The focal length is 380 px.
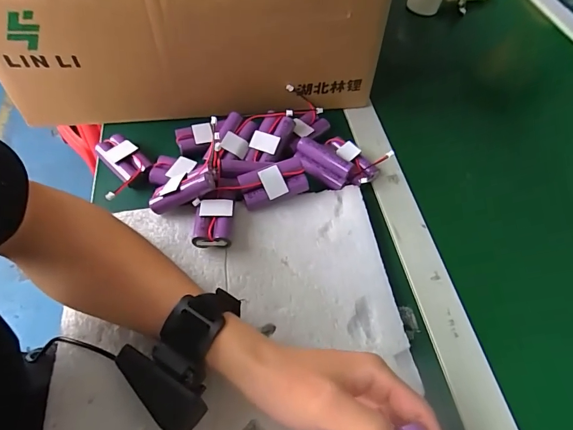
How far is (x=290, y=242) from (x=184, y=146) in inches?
6.63

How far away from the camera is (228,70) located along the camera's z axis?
1.358ft

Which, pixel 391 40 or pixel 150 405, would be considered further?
pixel 391 40

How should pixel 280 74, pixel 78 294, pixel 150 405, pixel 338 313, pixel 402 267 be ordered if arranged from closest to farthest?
pixel 150 405
pixel 78 294
pixel 338 313
pixel 402 267
pixel 280 74

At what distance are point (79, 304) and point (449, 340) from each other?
0.307 metres

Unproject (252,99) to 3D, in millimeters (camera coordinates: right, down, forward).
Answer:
(-41, -137, 453)

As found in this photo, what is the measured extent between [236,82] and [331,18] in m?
0.122

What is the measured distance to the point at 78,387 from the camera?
28.3cm

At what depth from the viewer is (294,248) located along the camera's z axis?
14.30 inches

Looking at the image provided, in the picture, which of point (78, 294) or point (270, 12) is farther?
point (270, 12)

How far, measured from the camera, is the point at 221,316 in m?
0.261

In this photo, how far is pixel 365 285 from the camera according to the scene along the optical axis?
0.345 meters

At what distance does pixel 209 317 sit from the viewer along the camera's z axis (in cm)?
25.8

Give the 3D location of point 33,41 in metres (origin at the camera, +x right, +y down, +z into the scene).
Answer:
(-0.236, -0.162, 0.356)

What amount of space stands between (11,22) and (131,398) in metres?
0.338

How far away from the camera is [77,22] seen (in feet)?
1.139

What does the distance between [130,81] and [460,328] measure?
40.9 centimetres

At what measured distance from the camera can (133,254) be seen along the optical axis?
11.50 inches

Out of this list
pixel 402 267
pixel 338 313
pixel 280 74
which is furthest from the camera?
pixel 280 74

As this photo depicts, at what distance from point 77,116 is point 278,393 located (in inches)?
15.03

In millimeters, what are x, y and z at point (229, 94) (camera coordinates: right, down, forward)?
(-66, -140, 442)

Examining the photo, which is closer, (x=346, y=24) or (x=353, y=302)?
(x=353, y=302)

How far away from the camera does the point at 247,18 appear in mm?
364
